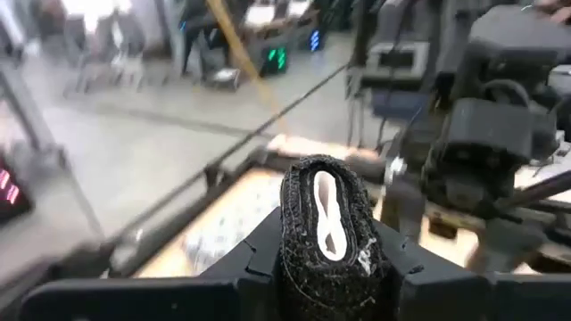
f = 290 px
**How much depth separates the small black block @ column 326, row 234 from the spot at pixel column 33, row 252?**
about 1.54 metres

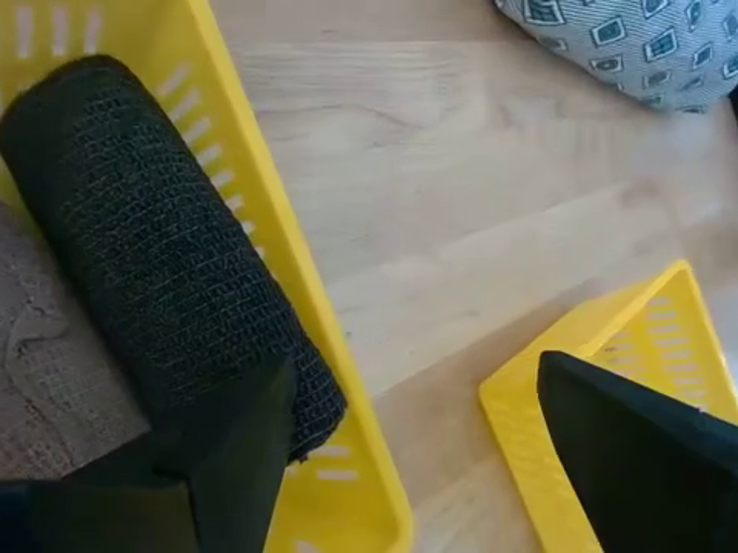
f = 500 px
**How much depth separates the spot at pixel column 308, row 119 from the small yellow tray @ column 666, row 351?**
about 0.05 metres

